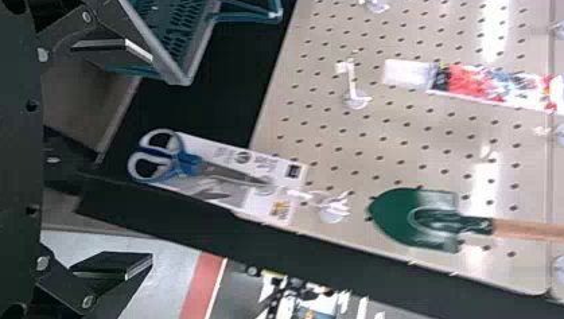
What's the distance from my viewpoint to the pegboard at (401, 152)? (Unit: millimeters) Answer in a sentence.
Answer:
The pegboard at (401, 152) is at a depth of 403 mm.
Say the depth of the green trowel at (407, 217). (Unit: millimeters) Answer in a sentence.
Answer:
The depth of the green trowel at (407, 217) is 286 mm.
Which one is closer up, the spot at (222, 11) or the narrow red-and-white tube-shaped pack at (471, 84)? Answer in a sentence.
Answer:
Comparing the spot at (222, 11) with the narrow red-and-white tube-shaped pack at (471, 84), the nearer to the camera is the narrow red-and-white tube-shaped pack at (471, 84).
Distance of the spot at (318, 260) from the lens? (Unit: millimeters) Answer in a sentence.
Answer:
The spot at (318, 260) has a depth from the camera of 407 mm.
If I'm looking through this camera, how far away is the spot at (438, 131)? (Unit: millimeters) Answer in a sentence.
Answer:
In camera coordinates, the spot at (438, 131) has a depth of 406 mm.
What's the depth to the spot at (234, 66)? (Unit: millimeters) Answer in a sentence.
Answer:
In this image, the depth of the spot at (234, 66) is roughly 520 mm.
Estimate the distance between the camera and the spot at (462, 222). (Unit: millimeters) Answer in a sentence.
Answer:
The depth at the spot at (462, 222) is 283 mm.
